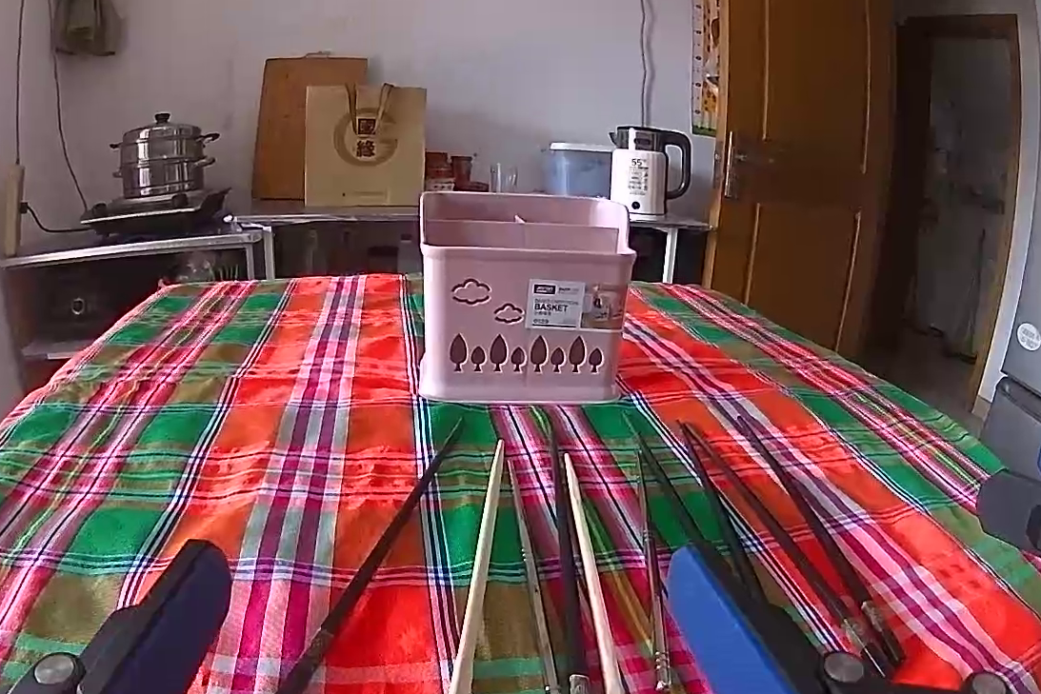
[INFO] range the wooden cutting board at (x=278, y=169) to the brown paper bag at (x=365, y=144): 345 mm
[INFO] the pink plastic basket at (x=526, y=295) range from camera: 390 mm
